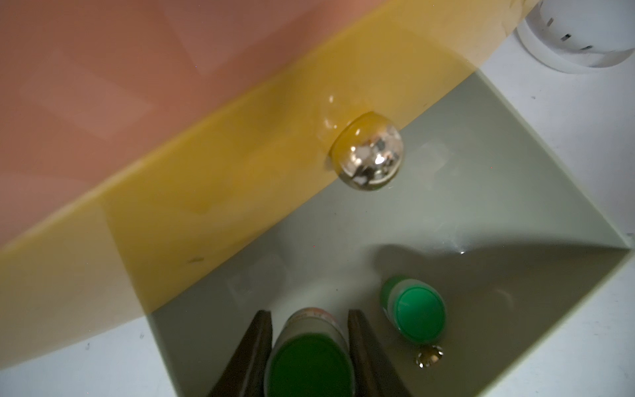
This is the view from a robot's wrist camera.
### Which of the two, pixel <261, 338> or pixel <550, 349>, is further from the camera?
pixel <550, 349>

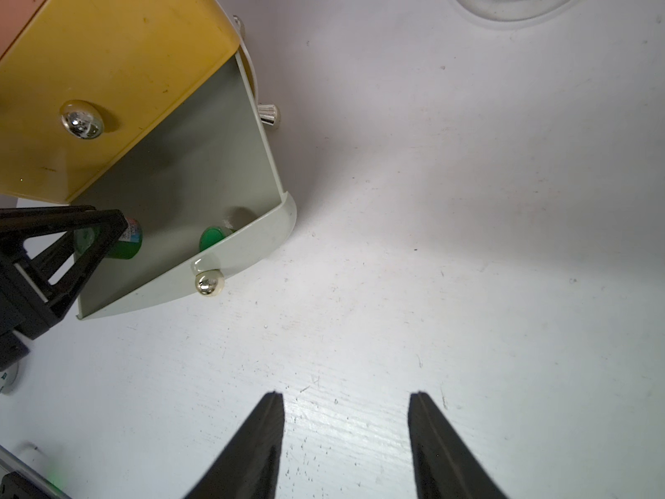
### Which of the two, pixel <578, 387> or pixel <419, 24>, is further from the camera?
pixel <419, 24>

